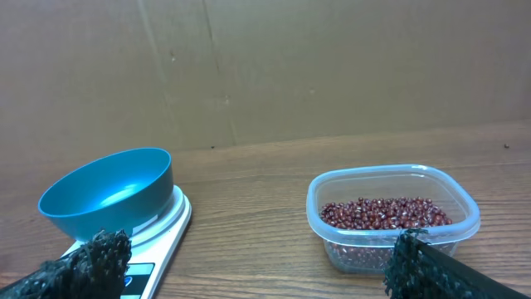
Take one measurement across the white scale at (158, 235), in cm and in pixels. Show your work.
Actual size ≈ 5.7 cm
Opposite edges: (133, 234), (171, 254)
Size in the image = sqrt((171 - 133)^2 + (254 - 234)^2) = 43 px
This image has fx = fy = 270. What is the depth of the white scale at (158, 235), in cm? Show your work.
Distance from the camera = focal length * actual size / size in the image = 270 * 5.7 / 43 = 35.8 cm
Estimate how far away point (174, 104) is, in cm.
62.9
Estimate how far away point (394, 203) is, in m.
0.32
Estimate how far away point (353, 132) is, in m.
0.60
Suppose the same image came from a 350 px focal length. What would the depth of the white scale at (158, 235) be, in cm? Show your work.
Distance from the camera = focal length * actual size / size in the image = 350 * 5.7 / 43 = 46.4 cm
